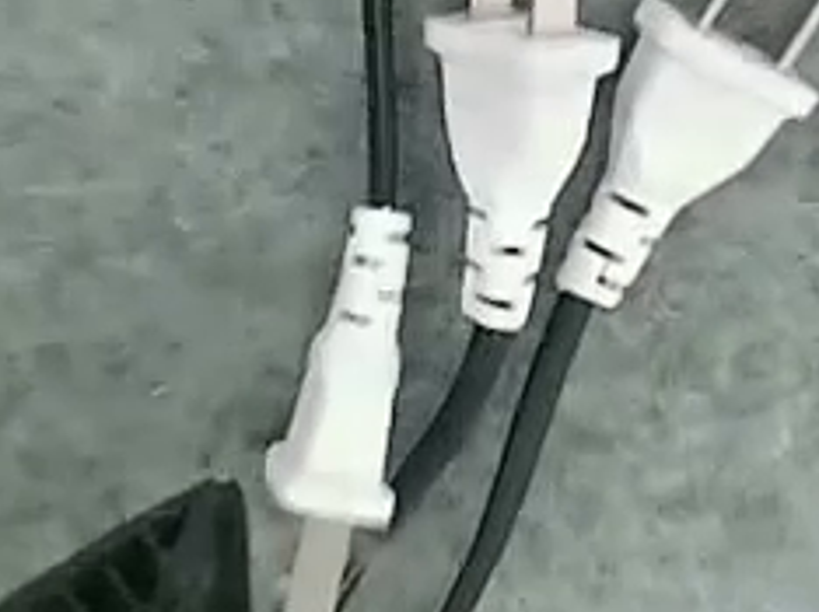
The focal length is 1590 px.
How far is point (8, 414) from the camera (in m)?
0.20
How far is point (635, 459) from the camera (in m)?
0.22
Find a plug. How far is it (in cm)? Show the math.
Pixel: (526, 68)
Edge pixels: (442, 84), (587, 134)
Apparent span = √((587 - 442)² + (134 - 84)²) = 153 px
True span ≈ 1.9 cm
Distance from the camera = focal length × true span / apparent span = 1590 × 1.9 / 153 = 19.7 cm
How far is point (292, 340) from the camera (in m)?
0.20
